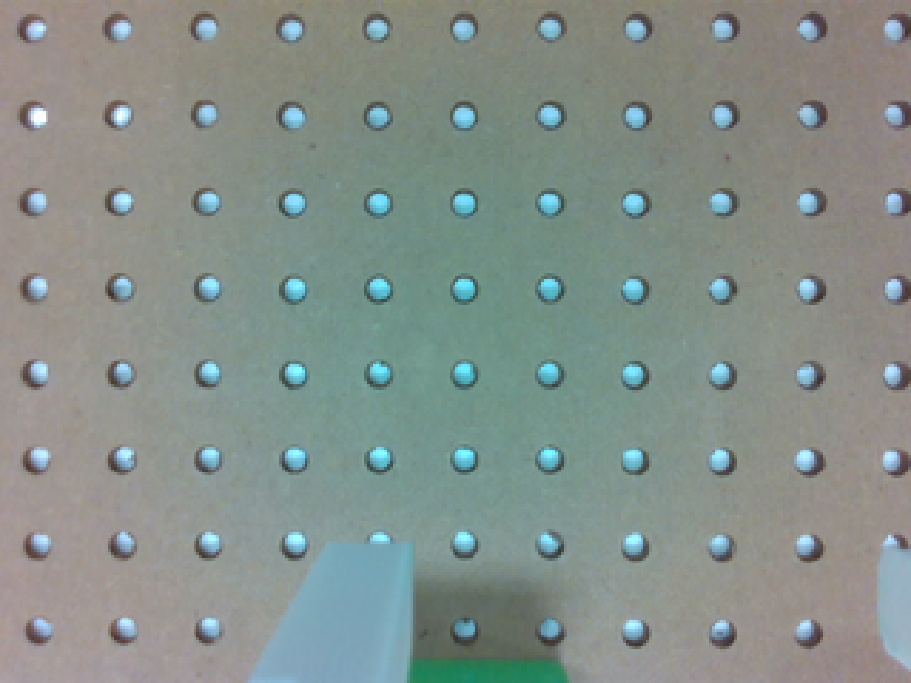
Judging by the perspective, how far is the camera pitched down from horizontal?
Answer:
~89°.
